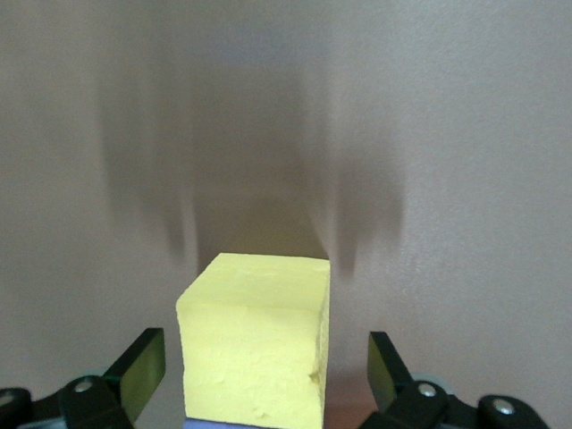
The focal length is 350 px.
Q1. Vertical offset of the yellow block at x=253, y=315 w.r.t. gripper axis, tool frame.
[A] up: 1.1 inches
[B] down: 1.1 inches
A1. A

